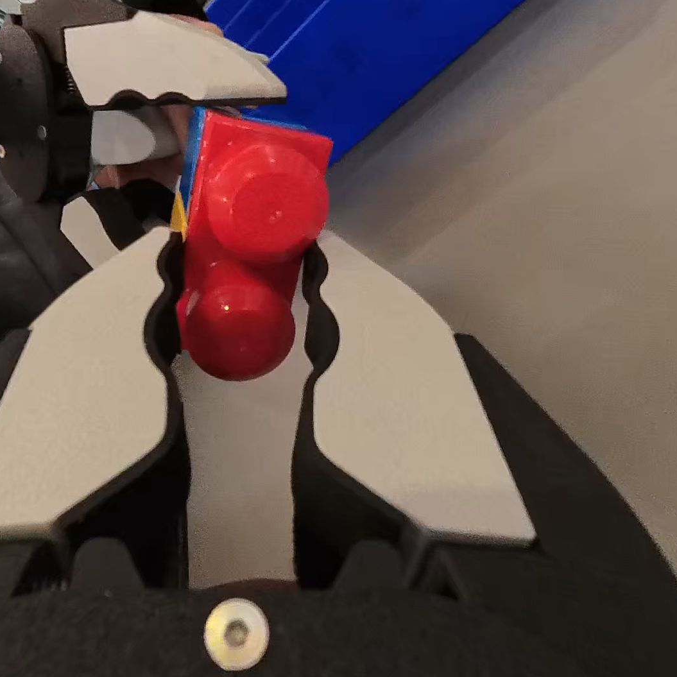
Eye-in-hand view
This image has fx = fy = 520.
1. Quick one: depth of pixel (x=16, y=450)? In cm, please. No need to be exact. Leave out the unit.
7
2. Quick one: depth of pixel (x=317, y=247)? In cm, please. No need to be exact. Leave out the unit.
12
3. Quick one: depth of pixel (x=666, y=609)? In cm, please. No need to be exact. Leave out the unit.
7
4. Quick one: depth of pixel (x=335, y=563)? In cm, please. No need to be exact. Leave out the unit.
27
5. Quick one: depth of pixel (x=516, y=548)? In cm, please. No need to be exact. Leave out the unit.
7
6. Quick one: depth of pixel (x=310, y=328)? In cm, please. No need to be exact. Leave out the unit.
10
